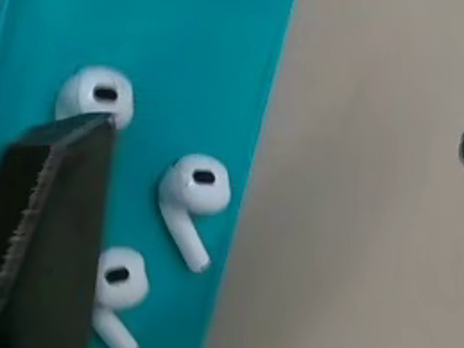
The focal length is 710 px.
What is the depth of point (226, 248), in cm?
18.4
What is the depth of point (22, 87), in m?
0.160
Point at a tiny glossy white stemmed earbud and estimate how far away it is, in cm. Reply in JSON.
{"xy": [196, 185], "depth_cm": 16.9}
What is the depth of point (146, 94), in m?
0.170
